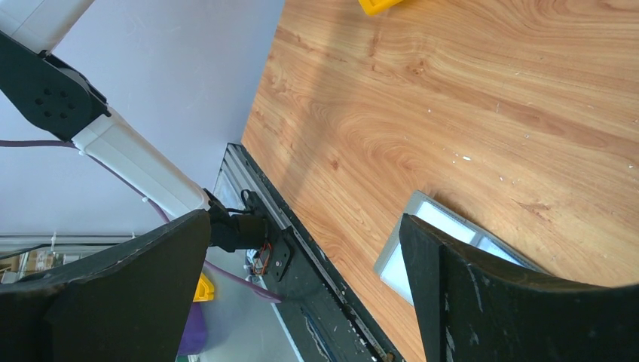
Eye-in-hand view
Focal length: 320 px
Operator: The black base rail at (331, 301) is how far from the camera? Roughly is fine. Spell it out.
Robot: forty-five centimetres
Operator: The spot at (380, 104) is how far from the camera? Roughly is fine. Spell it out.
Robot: forty-one centimetres
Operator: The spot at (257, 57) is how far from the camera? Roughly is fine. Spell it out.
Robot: seventy-three centimetres
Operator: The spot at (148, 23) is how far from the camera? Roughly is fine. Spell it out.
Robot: sixty-one centimetres
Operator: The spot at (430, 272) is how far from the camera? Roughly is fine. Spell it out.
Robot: eleven centimetres
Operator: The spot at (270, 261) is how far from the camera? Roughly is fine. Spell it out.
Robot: fifty-eight centimetres
